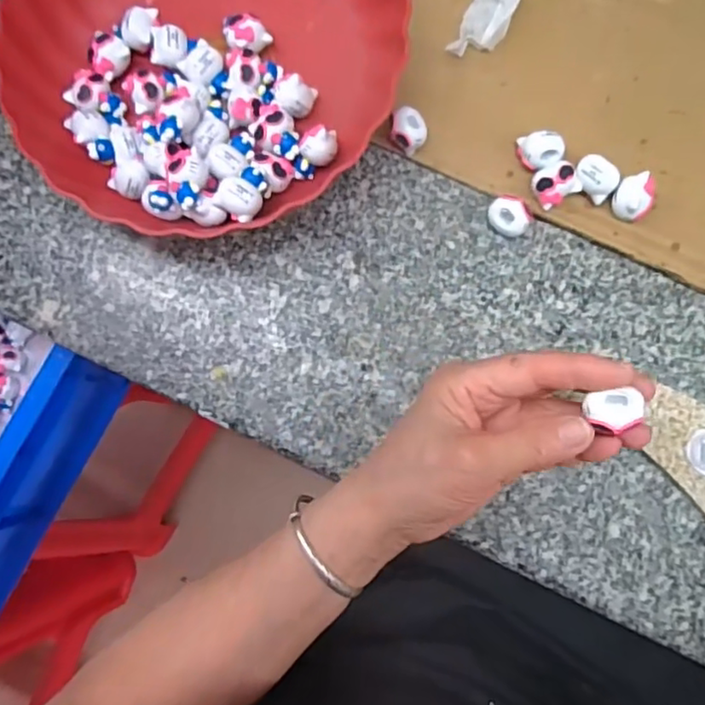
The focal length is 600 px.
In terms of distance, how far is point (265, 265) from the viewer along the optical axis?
1.274 feet

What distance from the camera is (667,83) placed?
37.5 cm

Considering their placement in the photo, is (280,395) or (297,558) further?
(280,395)

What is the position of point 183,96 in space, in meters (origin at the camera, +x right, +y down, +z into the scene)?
(-0.100, -0.153, 0.368)

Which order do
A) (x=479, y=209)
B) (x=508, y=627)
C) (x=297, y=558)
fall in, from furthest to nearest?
1. (x=508, y=627)
2. (x=479, y=209)
3. (x=297, y=558)

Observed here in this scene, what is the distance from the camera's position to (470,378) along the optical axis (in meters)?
0.28

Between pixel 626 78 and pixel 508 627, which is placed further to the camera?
pixel 508 627

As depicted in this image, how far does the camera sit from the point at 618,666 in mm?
428

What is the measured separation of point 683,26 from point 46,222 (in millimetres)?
432

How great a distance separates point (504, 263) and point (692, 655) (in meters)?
0.25

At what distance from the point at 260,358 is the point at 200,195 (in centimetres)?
10.3

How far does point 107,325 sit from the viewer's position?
393 mm

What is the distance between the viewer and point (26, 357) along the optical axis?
0.61 m

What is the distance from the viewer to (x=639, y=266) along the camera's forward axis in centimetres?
36.7

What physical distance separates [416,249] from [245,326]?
11.8 cm

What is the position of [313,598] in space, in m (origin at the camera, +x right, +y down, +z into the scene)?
(-0.019, 0.124, 0.305)

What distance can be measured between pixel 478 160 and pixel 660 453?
20.9 cm

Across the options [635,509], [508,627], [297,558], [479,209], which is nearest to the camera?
[297,558]

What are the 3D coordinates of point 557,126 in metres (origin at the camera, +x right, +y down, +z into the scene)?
(0.131, -0.143, 0.378)

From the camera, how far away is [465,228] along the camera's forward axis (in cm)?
38.0

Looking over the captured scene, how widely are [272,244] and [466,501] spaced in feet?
0.69

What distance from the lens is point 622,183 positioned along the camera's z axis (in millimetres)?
352
